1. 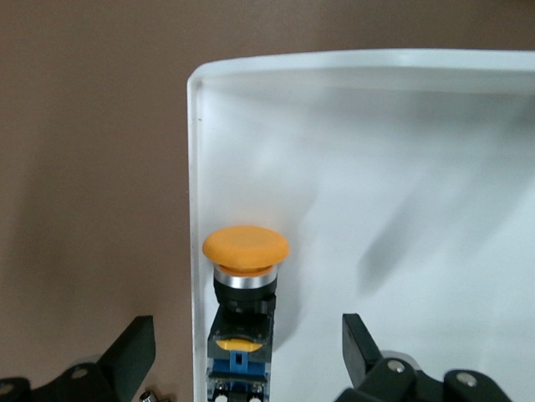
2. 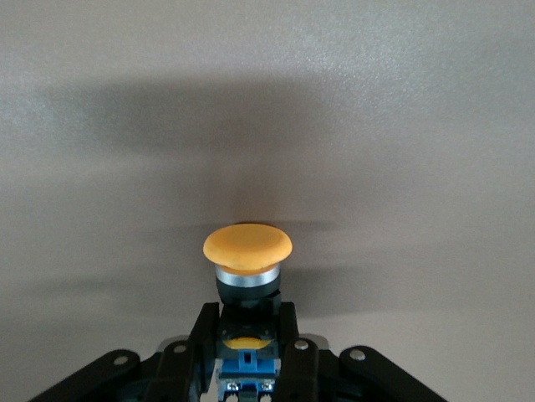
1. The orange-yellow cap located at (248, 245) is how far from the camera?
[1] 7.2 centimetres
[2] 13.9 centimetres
2
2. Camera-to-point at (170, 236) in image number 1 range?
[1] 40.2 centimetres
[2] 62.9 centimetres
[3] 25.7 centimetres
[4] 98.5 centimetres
1
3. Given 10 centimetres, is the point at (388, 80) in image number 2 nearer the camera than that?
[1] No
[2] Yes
1
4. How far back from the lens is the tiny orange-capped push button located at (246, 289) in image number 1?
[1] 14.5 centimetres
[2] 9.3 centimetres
1
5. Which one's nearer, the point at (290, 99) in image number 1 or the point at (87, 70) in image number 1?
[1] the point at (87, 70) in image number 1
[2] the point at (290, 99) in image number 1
2
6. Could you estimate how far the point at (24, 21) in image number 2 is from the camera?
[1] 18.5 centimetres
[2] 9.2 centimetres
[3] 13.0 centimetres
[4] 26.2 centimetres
3
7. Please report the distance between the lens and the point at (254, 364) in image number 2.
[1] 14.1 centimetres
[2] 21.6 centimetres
1
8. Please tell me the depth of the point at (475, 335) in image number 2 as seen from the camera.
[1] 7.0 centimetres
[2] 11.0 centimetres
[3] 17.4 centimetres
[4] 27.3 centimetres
3
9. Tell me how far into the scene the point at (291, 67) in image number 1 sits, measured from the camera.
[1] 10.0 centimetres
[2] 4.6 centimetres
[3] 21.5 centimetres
1
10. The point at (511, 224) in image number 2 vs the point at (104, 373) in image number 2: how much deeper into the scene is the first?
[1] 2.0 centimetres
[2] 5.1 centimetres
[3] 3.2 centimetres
2
